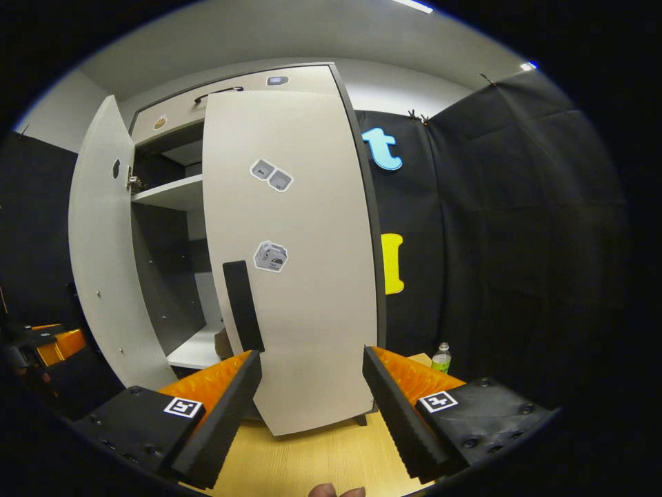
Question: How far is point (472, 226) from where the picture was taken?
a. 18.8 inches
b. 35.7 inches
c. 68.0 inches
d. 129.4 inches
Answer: b.

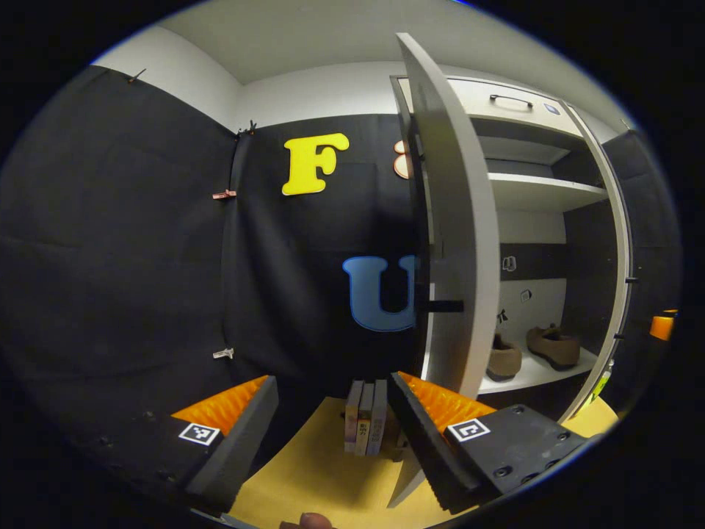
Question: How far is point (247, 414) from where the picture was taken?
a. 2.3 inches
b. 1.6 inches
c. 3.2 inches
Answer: c.

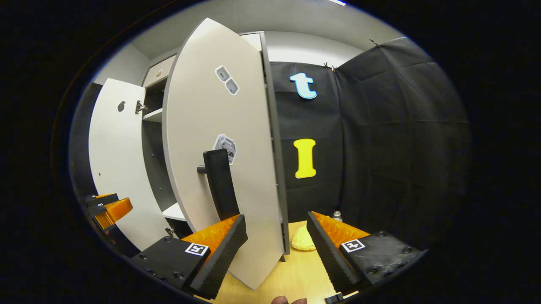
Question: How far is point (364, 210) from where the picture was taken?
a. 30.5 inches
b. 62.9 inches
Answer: a.

